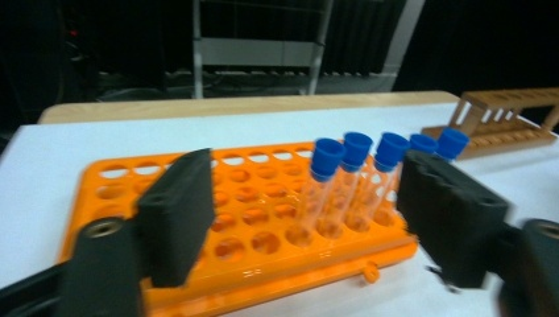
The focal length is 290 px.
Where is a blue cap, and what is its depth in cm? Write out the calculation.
Position in the image: (328, 152)
Opposite edges: (322, 182), (332, 139)
Span in the image = √((332 − 322)² + (182 − 139)²) = 44 px
Physical span ≈ 2.4 cm
Depth = focal length × physical span ÷ span in the image = 290 × 2.4 ÷ 44 = 15.8 cm
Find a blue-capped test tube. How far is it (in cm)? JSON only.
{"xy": [393, 148], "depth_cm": 15.7}
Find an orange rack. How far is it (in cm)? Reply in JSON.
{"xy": [253, 268], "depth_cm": 16.3}
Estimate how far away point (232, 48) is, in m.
1.662
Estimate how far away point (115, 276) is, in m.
0.051
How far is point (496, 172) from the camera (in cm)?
37.6
